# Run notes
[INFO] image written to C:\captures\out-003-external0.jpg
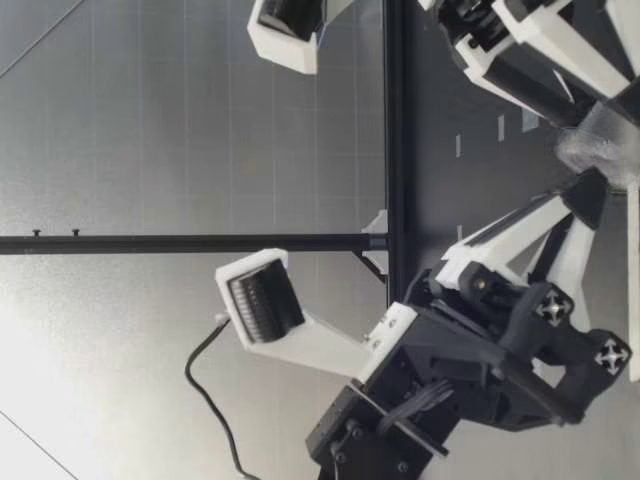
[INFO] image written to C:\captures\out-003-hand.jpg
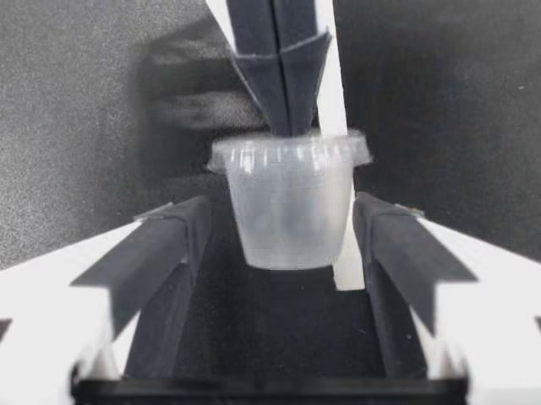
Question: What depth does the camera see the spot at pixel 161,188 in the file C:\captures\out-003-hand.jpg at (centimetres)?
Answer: 18.7

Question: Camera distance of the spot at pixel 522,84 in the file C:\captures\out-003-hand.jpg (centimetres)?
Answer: 18.1

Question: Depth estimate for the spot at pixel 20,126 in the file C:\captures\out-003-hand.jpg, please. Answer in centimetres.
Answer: 20.3

